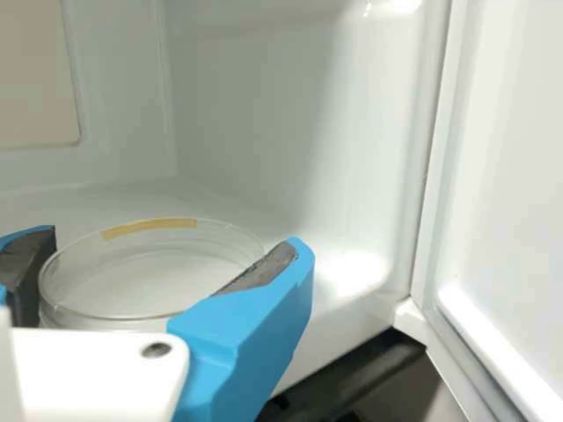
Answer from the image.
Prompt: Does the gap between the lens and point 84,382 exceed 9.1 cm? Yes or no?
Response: No

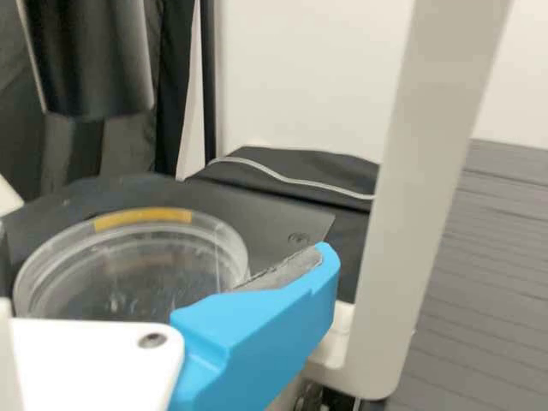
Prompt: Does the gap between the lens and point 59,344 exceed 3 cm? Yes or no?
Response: Yes

